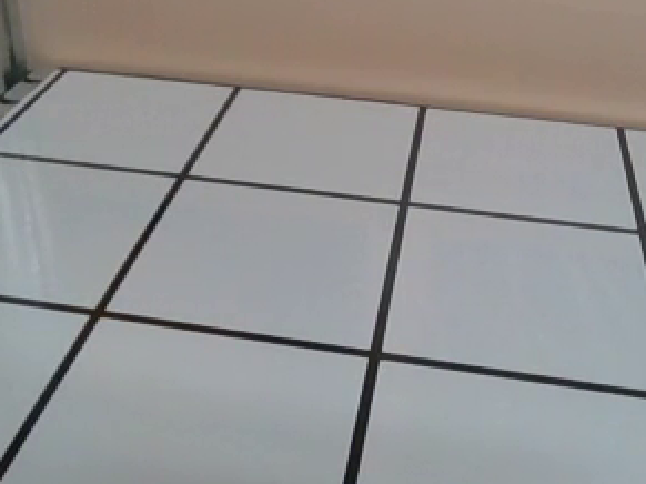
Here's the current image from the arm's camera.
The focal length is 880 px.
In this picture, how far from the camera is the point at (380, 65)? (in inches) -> About 19.8in from the camera.
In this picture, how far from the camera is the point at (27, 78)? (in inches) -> I'd say 20.7in.
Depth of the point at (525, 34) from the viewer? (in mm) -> The camera is 479mm from the point at (525, 34).
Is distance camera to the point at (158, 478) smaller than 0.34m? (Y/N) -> Y
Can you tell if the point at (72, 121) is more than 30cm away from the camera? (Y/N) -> Y
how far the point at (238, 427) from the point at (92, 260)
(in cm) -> They're about 10.6cm apart.
